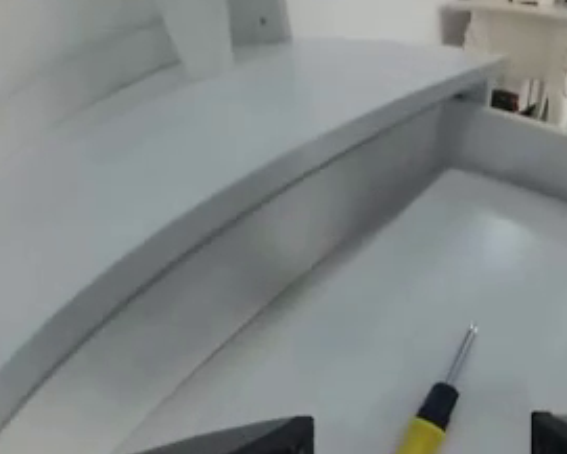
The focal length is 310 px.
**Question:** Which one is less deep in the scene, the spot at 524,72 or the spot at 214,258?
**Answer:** the spot at 214,258

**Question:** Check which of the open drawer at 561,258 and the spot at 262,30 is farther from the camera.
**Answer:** the spot at 262,30

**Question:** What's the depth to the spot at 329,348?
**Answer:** 193 millimeters

